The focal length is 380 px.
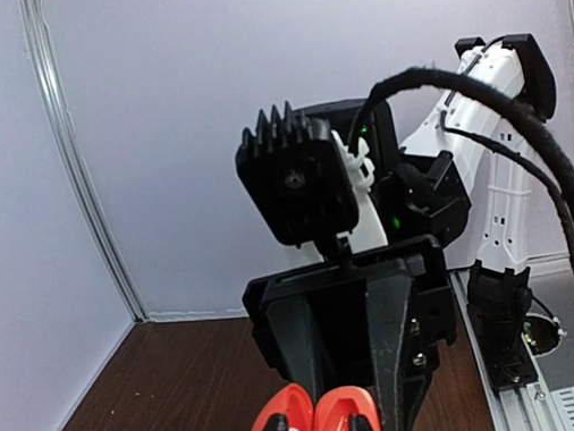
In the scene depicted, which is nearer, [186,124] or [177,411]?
[177,411]

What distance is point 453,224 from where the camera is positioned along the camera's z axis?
0.268 meters

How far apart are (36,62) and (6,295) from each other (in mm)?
484

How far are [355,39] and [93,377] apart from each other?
80.9cm

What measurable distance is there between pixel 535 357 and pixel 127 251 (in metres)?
0.837

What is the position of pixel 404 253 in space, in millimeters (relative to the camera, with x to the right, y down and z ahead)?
(55, 18, 174)

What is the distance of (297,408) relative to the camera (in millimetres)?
109

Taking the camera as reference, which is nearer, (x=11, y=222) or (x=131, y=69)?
(x=11, y=222)

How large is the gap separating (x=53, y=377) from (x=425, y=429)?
65.2cm

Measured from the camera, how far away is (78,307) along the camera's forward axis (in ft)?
2.344

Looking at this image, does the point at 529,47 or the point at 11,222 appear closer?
the point at 529,47

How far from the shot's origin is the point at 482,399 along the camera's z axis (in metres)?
0.422

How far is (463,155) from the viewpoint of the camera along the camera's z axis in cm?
29.2

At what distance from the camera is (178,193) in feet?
2.454

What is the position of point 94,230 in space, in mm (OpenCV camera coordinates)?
(-441, 31, 803)

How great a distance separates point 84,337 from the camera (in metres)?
0.705

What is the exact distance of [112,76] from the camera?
68.0 centimetres

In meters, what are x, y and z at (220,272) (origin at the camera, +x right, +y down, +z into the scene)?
(-0.142, 0.121, 0.801)

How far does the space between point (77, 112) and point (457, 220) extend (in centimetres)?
77.2

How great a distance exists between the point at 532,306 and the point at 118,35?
0.908m

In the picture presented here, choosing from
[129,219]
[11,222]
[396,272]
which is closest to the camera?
[396,272]

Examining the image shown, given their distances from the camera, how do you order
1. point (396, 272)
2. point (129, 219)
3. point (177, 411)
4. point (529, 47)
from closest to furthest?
point (396, 272), point (529, 47), point (177, 411), point (129, 219)

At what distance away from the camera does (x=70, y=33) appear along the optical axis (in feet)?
2.168
